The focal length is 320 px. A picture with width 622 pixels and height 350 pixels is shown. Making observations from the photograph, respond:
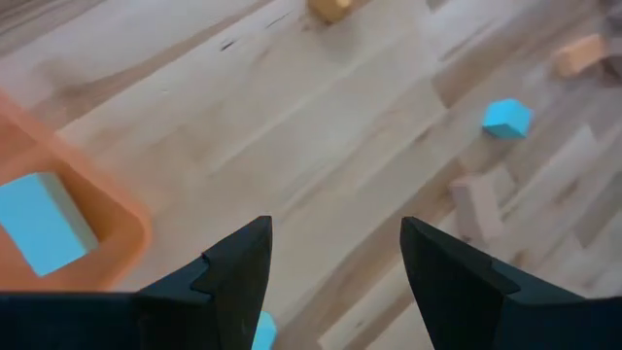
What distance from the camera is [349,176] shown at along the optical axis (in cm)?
29.8

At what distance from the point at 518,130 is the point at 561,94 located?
125 mm

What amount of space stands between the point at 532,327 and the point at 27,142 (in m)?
0.296

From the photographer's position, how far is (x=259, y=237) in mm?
87

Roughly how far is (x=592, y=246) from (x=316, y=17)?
0.449 m

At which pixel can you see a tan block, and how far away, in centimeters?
(477, 203), 31.5 centimeters

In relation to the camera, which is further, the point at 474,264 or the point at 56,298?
the point at 474,264

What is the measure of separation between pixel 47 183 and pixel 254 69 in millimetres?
169

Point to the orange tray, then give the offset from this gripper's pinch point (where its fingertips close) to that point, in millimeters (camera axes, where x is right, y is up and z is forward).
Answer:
(131, 228), offset (-150, -20, 132)

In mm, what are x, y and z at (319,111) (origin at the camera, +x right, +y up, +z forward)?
(6, 61, 288)

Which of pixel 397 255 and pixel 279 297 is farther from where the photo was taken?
pixel 397 255

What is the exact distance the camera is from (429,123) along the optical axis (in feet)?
1.067

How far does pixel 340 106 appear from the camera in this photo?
0.294 m

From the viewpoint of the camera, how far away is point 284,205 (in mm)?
279

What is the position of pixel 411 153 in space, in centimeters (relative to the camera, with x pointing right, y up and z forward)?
(10.0, 2.5, 31.9)

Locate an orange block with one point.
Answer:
(328,8)

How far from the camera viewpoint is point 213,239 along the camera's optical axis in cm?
26.1

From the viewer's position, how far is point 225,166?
26.3 cm

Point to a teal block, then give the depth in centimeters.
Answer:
[44,223], 19.6 centimeters

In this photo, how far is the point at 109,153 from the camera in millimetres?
236

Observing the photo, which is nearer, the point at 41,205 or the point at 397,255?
the point at 41,205

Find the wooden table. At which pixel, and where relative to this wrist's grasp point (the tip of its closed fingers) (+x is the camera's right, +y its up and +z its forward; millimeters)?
(291, 146), offset (-30, 47, 171)
